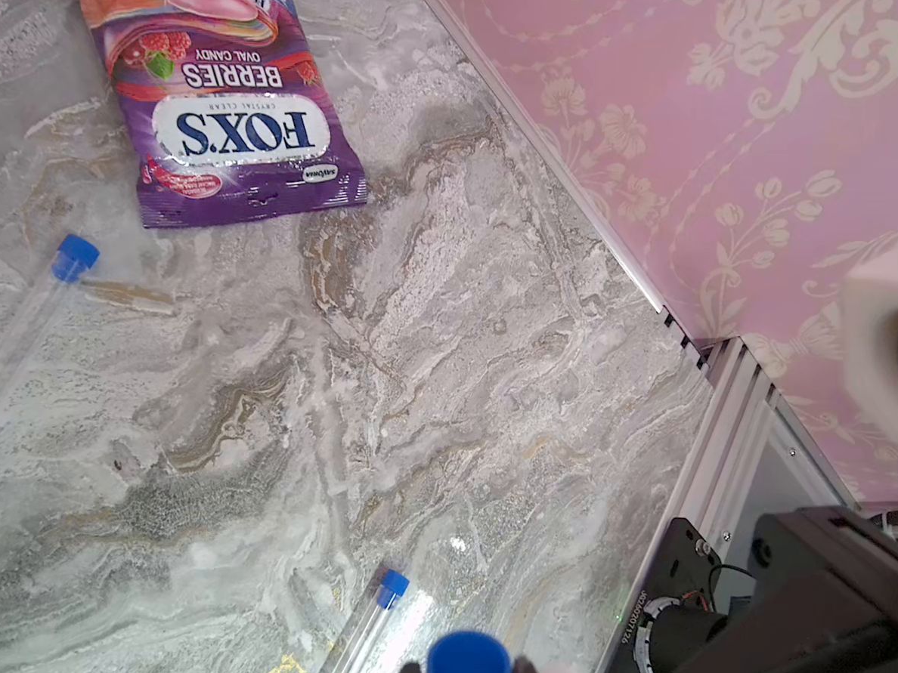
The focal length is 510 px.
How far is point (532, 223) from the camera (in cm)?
43.4
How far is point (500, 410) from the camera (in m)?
0.390
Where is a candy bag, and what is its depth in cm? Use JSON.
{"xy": [234, 128], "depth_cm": 29.1}
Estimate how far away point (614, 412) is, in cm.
45.1
